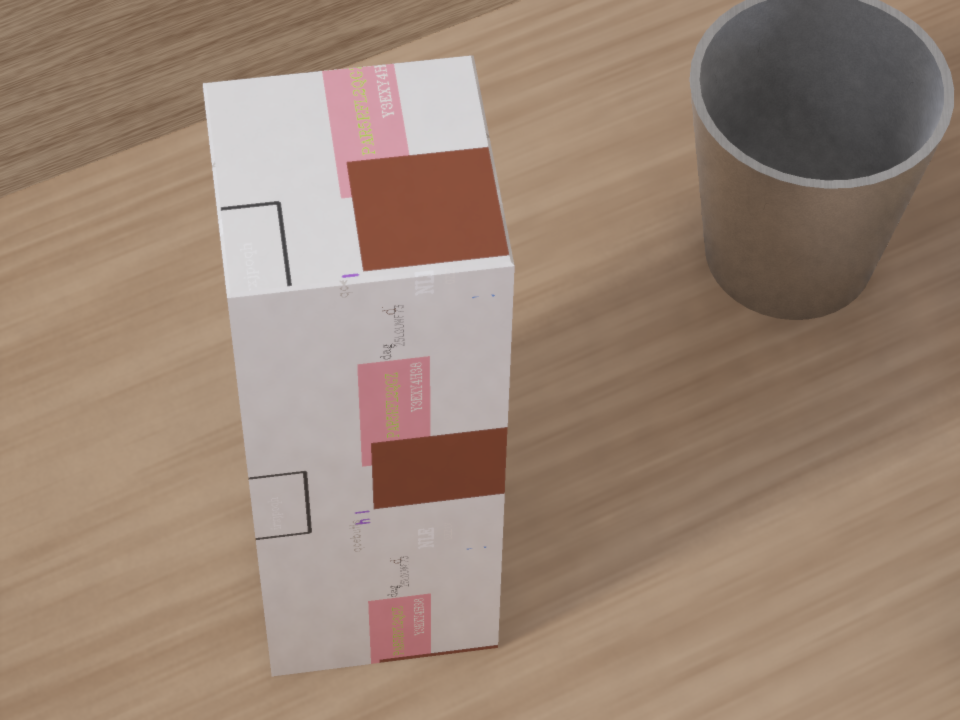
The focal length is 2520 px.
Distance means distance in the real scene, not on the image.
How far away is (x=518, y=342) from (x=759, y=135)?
0.340 ft

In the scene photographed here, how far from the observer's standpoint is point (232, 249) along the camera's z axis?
1.910ft

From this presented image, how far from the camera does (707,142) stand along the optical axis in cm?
74.8

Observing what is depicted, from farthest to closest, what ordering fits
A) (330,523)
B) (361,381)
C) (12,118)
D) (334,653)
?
(12,118)
(334,653)
(330,523)
(361,381)

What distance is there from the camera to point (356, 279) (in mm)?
578

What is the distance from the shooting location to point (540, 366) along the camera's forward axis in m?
0.794

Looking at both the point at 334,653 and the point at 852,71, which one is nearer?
the point at 334,653

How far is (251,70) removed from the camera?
2.006 meters

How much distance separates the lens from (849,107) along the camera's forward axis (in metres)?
0.801

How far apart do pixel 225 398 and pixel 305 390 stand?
179 mm

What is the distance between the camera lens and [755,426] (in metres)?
0.783

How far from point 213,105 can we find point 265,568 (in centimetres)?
13.8

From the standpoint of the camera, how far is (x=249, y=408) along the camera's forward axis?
0.614 m

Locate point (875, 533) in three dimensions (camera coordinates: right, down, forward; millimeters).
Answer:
(120, 52, 762)

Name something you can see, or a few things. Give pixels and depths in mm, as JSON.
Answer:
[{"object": "cup", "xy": [811, 123], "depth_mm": 812}]

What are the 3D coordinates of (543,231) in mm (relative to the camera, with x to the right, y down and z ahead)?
(21, -42, 824)

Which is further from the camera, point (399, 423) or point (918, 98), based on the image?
point (918, 98)

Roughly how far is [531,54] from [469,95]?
262 mm
